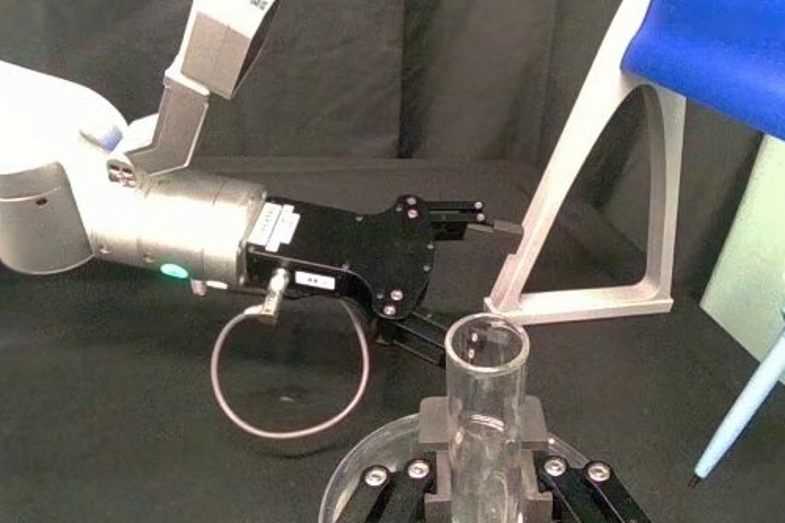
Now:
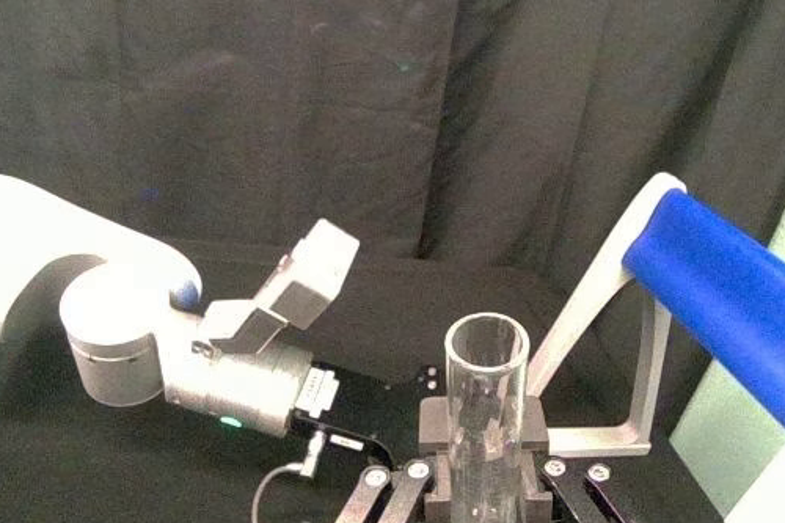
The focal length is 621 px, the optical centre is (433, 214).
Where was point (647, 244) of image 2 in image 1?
[649, 35]
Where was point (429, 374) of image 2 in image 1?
[408, 203]
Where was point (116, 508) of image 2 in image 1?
[61, 401]
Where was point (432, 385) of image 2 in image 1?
[412, 214]
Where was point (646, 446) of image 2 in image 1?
[667, 301]
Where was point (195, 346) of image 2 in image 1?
[112, 169]
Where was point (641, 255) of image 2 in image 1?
[643, 49]
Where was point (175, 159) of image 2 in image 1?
[117, 67]
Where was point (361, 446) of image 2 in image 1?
[333, 283]
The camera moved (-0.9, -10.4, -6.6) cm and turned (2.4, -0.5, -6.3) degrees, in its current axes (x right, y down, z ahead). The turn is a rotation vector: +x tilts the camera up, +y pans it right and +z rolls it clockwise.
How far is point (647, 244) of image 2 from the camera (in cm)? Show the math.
In image 1: (649, 35)
Lens distortion: small
Without the rotation = (649, 35) rotated by (-2.4, 0.5, 6.3) degrees = (670, 87)
Parallax in y = 87 - 244 = -157 px
Pixels from centre = 87 - 214 = -127 px
Depth = (focal length * move down - pixels from centre * move ahead) / parallax = (621 * (-10.4) - (-127) * (-6.6)) / (-157) = (-6458.4 - 838.2) / (-157) = -7296.6 / (-157) = 46.5 cm
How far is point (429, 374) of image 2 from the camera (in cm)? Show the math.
In image 1: (408, 203)
Lens distortion: small
Without the rotation = (408, 203) rotated by (-2.4, 0.5, 6.3) degrees = (413, 227)
Parallax in y = 227 - 374 = -147 px
Pixels from centre = 227 - 214 = 13 px
Depth = (focal length * move down - pixels from centre * move ahead) / parallax = (621 * (-10.4) - 13 * (-6.6)) / (-147) = (-6458.4 - (-85.8)) / (-147) = -6372.6 / (-147) = 43.4 cm
